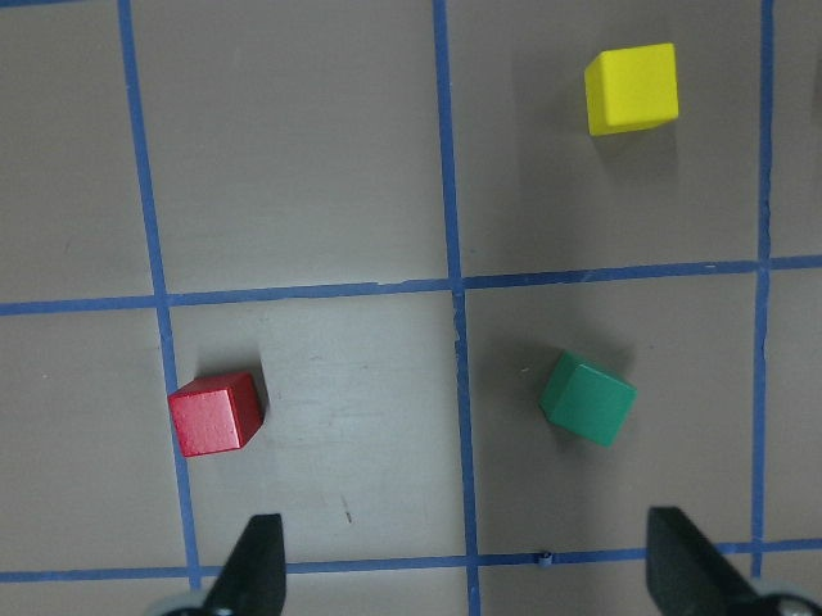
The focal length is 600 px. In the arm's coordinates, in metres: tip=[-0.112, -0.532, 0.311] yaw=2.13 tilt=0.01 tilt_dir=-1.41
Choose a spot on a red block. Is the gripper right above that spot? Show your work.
Red block: at (215, 411)
Spot straight below the gripper: (437, 338)
Gap right in the picture ≈ -0.166 m
Gap up in the picture ≈ -0.043 m
Picture right, in the arm's axes = (cos(yaw), sin(yaw)) = (cos(2.13), sin(2.13)) = (-0.531, 0.848)
Picture up, in the arm's axes = (-sin(yaw), cos(yaw)) = (-0.848, -0.531)
Move = gap right × picture right + gap up × picture up = -0.166 × (-0.531, 0.848) + (-0.043) × (-0.848, -0.531) = (0.125, -0.118) m
Goal = tip + move = (-0.112, -0.532) + (0.125, -0.118) = (0.013, -0.650) m
Distance to move = √(0.125² + (-0.118)²) = 0.172 m
Lined up (within 0.02 m)? 0.172 ≥ 0.02, so no
